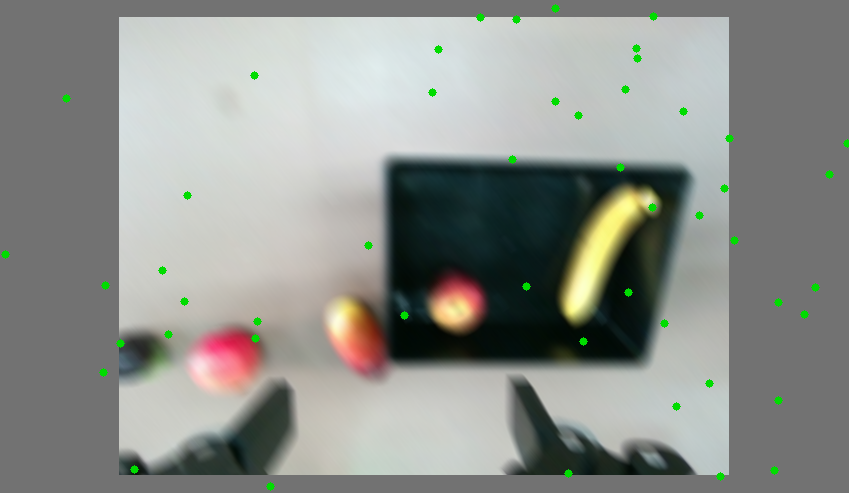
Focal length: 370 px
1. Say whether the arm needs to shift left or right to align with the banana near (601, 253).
right
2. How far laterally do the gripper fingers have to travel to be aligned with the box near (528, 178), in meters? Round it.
right by 0.14
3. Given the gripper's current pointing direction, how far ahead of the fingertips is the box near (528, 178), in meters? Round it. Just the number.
0.32
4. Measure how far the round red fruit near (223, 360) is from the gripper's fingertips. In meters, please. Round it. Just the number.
0.41
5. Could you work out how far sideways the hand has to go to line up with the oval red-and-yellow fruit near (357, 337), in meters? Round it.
left by 0.08
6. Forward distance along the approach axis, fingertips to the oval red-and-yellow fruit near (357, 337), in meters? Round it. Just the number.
0.32
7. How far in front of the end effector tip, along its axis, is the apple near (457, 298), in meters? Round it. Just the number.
0.29
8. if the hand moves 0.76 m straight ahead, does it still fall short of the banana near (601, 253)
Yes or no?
No.
